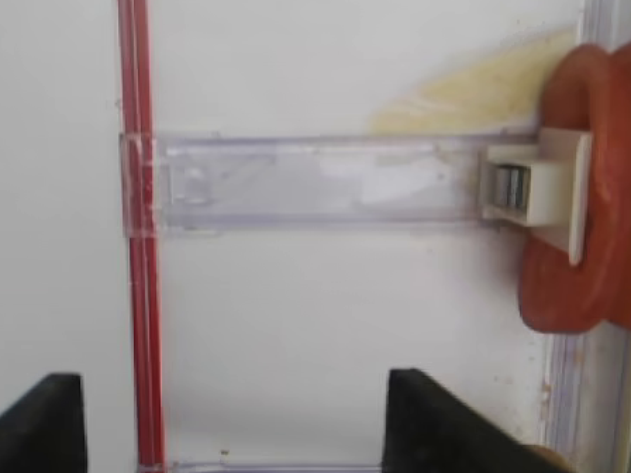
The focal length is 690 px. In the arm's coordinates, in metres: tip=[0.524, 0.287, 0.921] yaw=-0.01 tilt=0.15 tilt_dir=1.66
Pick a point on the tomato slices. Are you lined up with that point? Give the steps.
Tomato slices: pixel (603, 187)
Going straight down, the gripper lands at: (235, 245)
Gap right in the image ~ 0.110 m
Gap up in the image ~ 0.029 m
Image right, in the arm's axes = (cos(yaw), sin(yaw)) = (cos(-0.01), sin(-0.01)) = (1.000, -0.010)
Image up, in the arm's axes = (-sin(yaw), cos(yaw)) = (0.010, 1.000)
Move = gap right * image right + gap up * image up = 0.110 * (1.000, -0.010) + 0.029 * (0.010, 1.000) = (0.110, 0.028) m
Goal = tip + move = (0.524, 0.287) + (0.110, 0.028) = (0.634, 0.315) m
Length of the move = sqrt(0.110**2 + 0.028**2) = 0.114 m
Lined up (within 0.02 m)? 0.114 >= 0.02, so no
